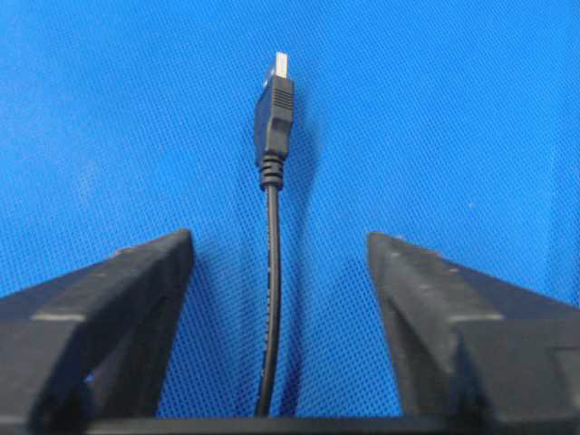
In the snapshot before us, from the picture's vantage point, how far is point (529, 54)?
0.642ft

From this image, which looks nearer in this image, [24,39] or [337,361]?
[337,361]

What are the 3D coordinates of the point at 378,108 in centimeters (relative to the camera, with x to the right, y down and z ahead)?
(2.9, -3.6, 18.3)

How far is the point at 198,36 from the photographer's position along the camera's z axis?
0.19 m

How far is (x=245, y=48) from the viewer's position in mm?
187

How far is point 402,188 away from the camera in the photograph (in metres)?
0.17

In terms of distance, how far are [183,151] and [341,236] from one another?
0.169ft

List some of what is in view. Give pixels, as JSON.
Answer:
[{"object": "plug", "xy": [274, 109]}, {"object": "wire", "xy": [273, 273]}]

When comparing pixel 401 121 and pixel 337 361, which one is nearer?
pixel 337 361

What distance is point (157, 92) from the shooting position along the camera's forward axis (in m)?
0.18

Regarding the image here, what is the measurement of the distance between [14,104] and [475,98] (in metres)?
0.14

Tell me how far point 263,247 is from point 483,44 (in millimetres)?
103

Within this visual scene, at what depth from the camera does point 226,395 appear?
5.77 inches

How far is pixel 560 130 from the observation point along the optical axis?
0.19 metres

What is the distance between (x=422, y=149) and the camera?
0.586ft

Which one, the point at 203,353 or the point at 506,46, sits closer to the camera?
the point at 203,353

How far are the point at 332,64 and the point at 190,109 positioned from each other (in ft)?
0.15

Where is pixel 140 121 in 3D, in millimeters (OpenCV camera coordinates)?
(-43, -31, 173)
